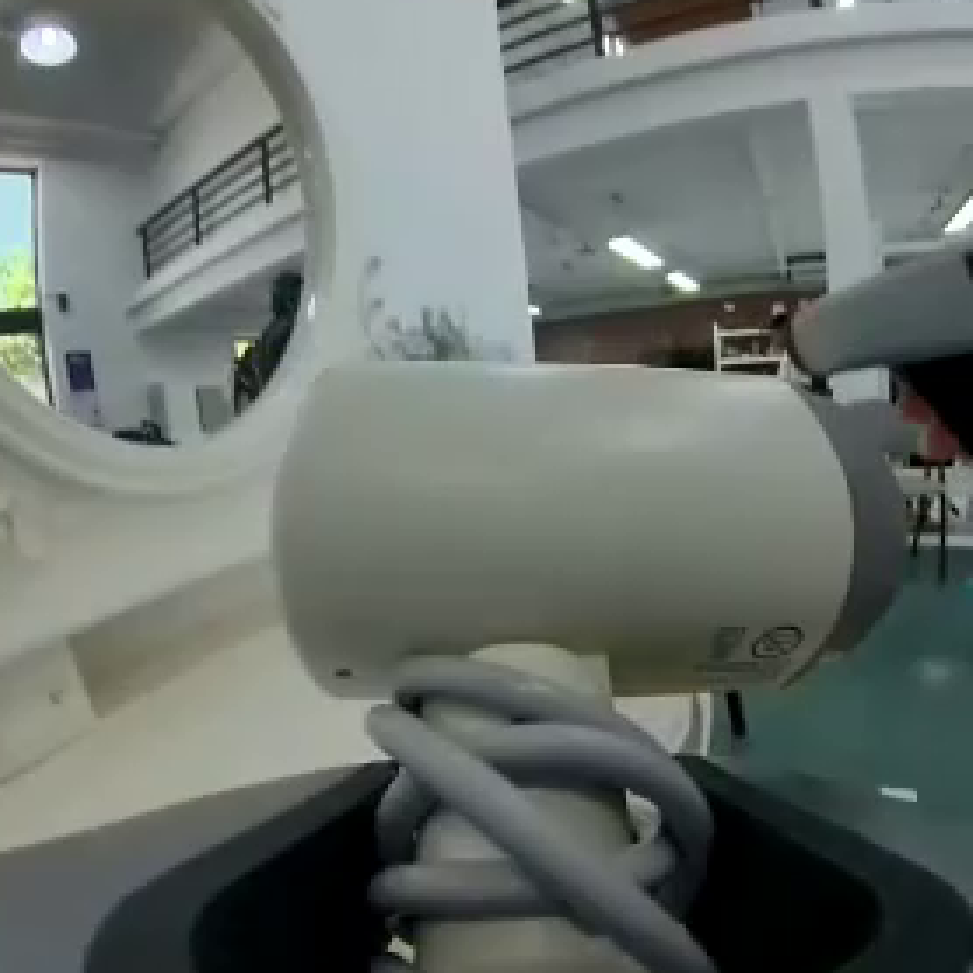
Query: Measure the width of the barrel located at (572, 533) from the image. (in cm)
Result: Best guess: 5.3 cm.
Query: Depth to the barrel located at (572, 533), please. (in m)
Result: Approximately 0.088 m.
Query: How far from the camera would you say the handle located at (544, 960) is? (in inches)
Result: Approximately 2.3 in.
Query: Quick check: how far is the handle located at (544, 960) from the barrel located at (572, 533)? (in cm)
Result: Around 6.4 cm.
